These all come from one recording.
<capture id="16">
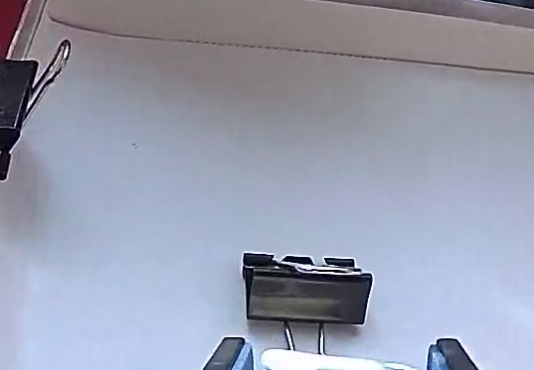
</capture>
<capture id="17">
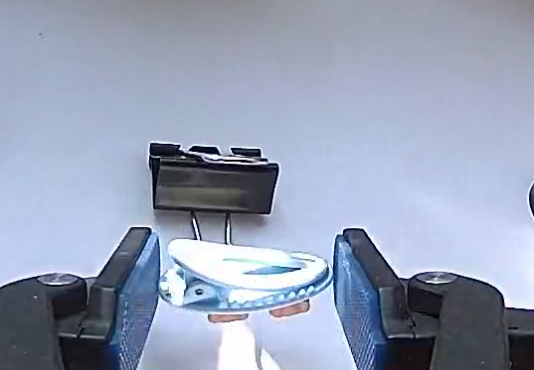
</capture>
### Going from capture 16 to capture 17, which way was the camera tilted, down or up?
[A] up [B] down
[B]

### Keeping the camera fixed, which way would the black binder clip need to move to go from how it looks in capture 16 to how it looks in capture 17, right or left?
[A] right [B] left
[B]

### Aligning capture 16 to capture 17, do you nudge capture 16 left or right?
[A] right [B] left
[B]

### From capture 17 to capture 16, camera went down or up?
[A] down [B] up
[B]

